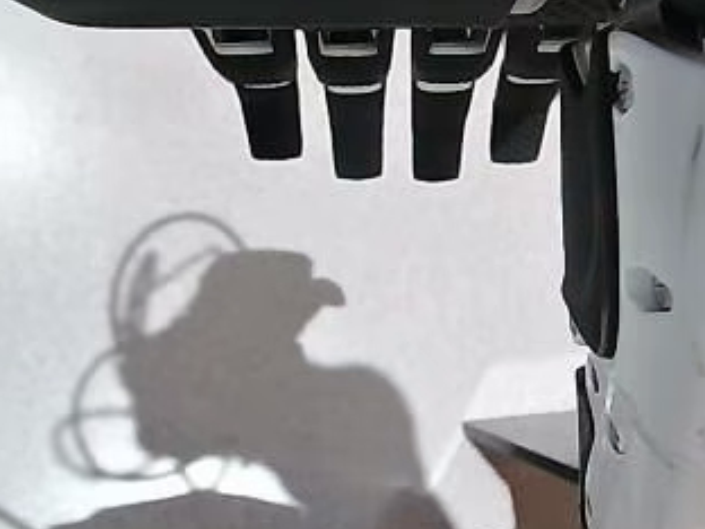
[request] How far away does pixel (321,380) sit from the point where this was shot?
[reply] 15 in
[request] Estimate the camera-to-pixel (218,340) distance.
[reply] 15 in
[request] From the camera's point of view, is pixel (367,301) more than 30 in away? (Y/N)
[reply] N
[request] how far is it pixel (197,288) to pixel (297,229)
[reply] 2 in
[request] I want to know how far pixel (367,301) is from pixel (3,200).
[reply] 7 in
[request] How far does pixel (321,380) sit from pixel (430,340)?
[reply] 2 in
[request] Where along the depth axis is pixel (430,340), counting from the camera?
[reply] 15 in
